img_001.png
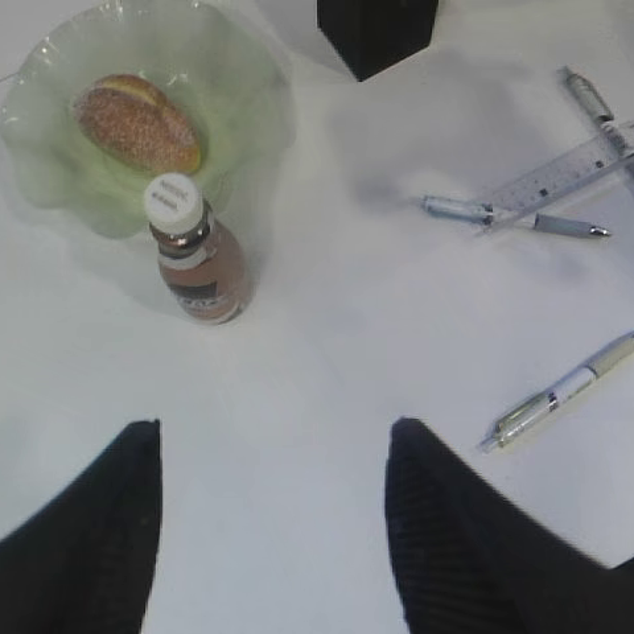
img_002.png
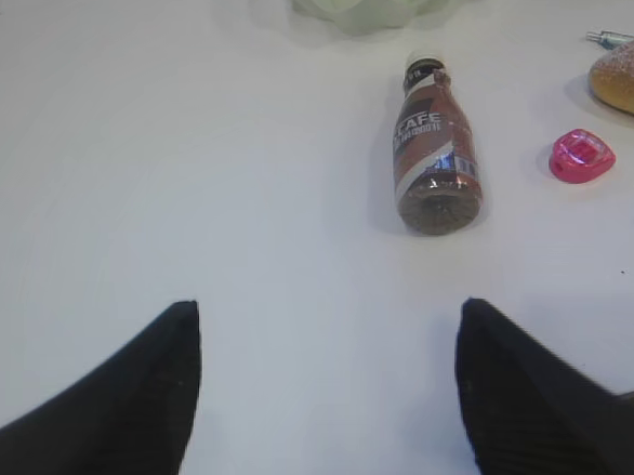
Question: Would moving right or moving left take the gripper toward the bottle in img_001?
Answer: left

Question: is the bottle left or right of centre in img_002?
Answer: right

